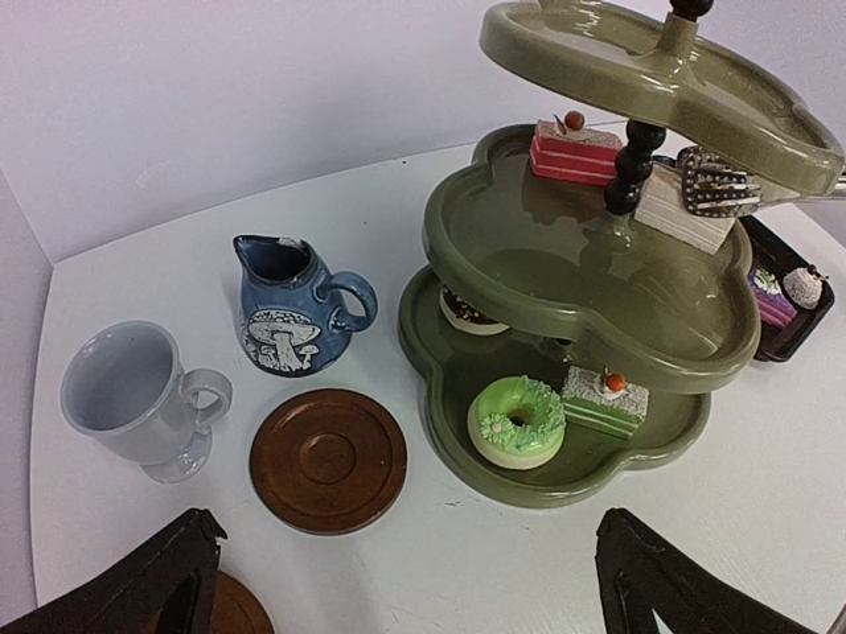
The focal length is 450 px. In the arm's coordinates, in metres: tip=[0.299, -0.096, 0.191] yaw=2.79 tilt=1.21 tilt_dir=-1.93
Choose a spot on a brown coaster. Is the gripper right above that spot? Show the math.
Brown coaster: at (331, 458)
Spot straight below the gripper: (402, 613)
Gap right in the picture ≈ -0.050 m
Gap up in the picture ≈ 0.104 m
Picture right, in the arm's axes = (cos(yaw), sin(yaw)) = (cos(2.79), sin(2.79)) = (-0.939, 0.344)
Picture up, in the arm's axes = (-sin(yaw), cos(yaw)) = (-0.344, -0.939)
Move = gap right × picture right + gap up × picture up = -0.050 × (-0.939, 0.344) + 0.104 × (-0.344, -0.939) = (0.011, -0.115) m
New position = tip + move = (0.299, -0.096) + (0.011, -0.115) = (0.310, -0.211) m
Distance to move = √(0.011² + (-0.115)²) = 0.116 m
Lined up (within 0.02 m)? 0.116 ≥ 0.02, so no
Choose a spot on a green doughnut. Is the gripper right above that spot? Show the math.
Green doughnut: at (516, 419)
Spot straight below the gripper: (402, 613)
Gap right in the picture ≈ 0.077 m
Gap up in the picture ≈ 0.126 m
Picture right, in the arm's axes = (cos(yaw), sin(yaw)) = (cos(2.79), sin(2.79)) = (-0.939, 0.344)
Picture up, in the arm's axes = (-sin(yaw), cos(yaw)) = (-0.344, -0.939)
Move = gap right × picture right + gap up × picture up = 0.077 × (-0.939, 0.344) + 0.126 × (-0.344, -0.939) = (-0.116, -0.092) m
New position = tip + move = (0.299, -0.096) + (-0.116, -0.092) = (0.183, -0.188) m
Distance to move = √((-0.116)² + (-0.092)²) = 0.148 m
Lined up (within 0.02 m)? 0.148 ≥ 0.02, so no
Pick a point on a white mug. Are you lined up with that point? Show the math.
White mug: at (130, 396)
Spot straight below the gripper: (402, 613)
Gap right in the picture ≈ -0.194 m
Gap up in the picture ≈ 0.116 m
Picture right, in the arm's axes = (cos(yaw), sin(yaw)) = (cos(2.79), sin(2.79)) = (-0.939, 0.344)
Picture up, in the arm's axes = (-sin(yaw), cos(yaw)) = (-0.344, -0.939)
Move = gap right × picture right + gap up × picture up = -0.194 × (-0.939, 0.344) + 0.116 × (-0.344, -0.939) = (0.142, -0.176) m
New position = tip + move = (0.299, -0.096) + (0.142, -0.176) = (0.441, -0.272) m
Distance to move = √(0.142² + (-0.176)²) = 0.226 m
Lined up (within 0.02 m)? 0.226 ≥ 0.02, so no
